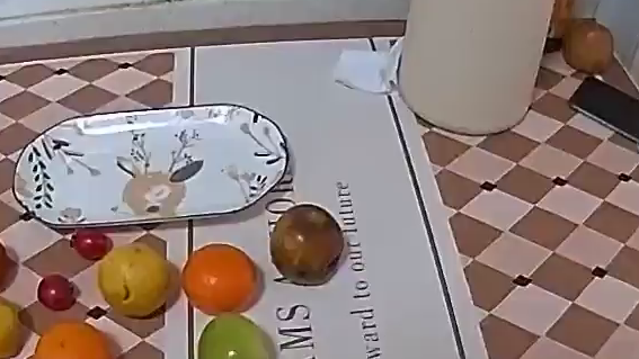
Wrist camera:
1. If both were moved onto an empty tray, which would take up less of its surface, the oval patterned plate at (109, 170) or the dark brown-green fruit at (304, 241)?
The dark brown-green fruit
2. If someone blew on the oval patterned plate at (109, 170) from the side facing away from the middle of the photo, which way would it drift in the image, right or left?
Right
